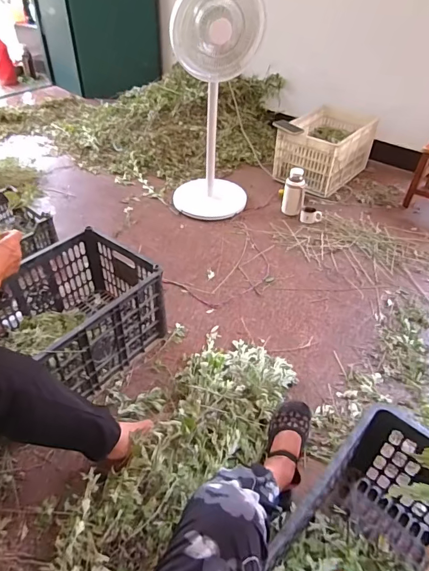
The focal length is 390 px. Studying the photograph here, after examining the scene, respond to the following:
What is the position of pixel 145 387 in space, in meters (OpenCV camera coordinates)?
(-0.201, 0.294, 1.154)

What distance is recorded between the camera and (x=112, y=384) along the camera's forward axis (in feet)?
3.81

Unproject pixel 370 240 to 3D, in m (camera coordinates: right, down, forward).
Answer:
(0.683, -0.202, 1.766)

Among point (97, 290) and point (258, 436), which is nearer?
point (258, 436)

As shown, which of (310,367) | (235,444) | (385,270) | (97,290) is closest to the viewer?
(235,444)

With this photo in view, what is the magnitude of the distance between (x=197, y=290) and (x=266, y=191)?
0.86 meters

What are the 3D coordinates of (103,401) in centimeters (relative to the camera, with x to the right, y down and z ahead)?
(-31.6, 32.7, 112.5)

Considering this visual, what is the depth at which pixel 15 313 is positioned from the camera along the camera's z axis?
1.18m

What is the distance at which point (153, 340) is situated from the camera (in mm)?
1260

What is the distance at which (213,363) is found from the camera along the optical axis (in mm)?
1141

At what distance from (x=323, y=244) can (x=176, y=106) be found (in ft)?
4.49

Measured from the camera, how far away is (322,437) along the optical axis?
1065 mm

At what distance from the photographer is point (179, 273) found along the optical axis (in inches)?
60.98

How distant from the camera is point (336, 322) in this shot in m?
1.40

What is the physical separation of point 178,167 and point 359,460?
168.2 centimetres

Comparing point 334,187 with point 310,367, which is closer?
point 310,367

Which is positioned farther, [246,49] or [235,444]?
[246,49]

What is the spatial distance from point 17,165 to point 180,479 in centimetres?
202.8

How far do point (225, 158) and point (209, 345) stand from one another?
1422 millimetres

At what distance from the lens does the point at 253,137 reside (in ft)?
8.30

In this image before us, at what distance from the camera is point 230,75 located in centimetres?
158.5

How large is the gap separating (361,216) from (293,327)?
35.03 inches

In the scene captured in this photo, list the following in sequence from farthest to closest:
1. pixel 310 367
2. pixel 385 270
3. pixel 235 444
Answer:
1. pixel 385 270
2. pixel 310 367
3. pixel 235 444
